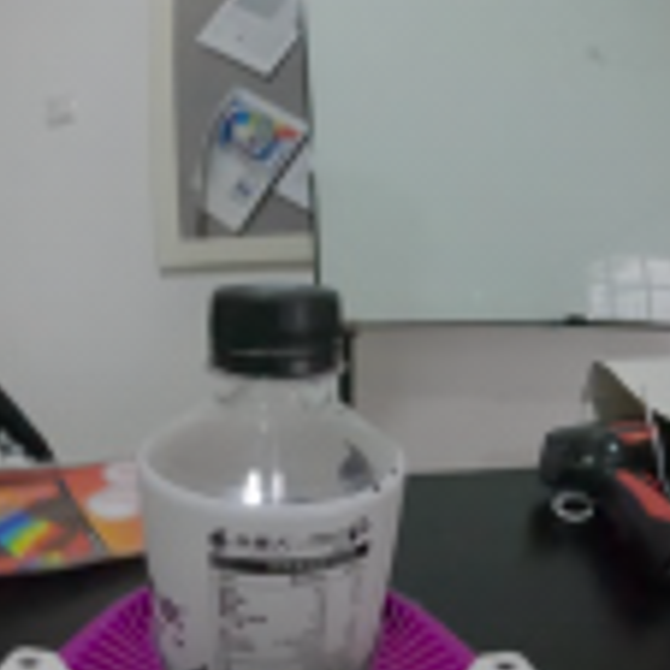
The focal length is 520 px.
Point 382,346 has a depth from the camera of 47.3 inches.
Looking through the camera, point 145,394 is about 48.9 inches away.
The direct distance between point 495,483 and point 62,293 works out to 45.0 inches.
